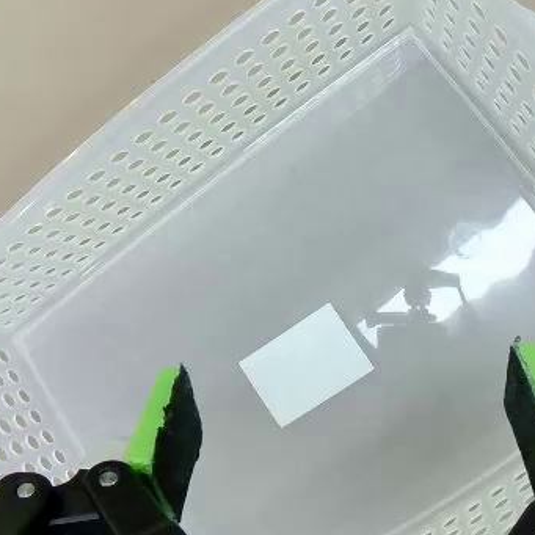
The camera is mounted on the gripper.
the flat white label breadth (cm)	3.5
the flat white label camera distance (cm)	24.1
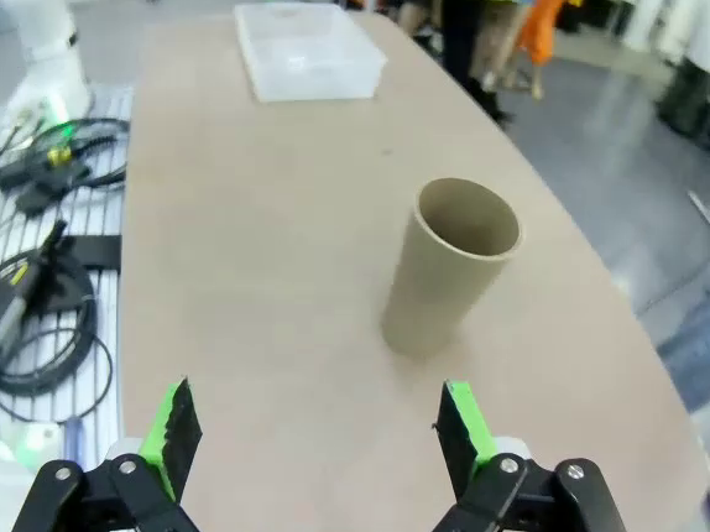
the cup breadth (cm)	7.1
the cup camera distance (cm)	30.1
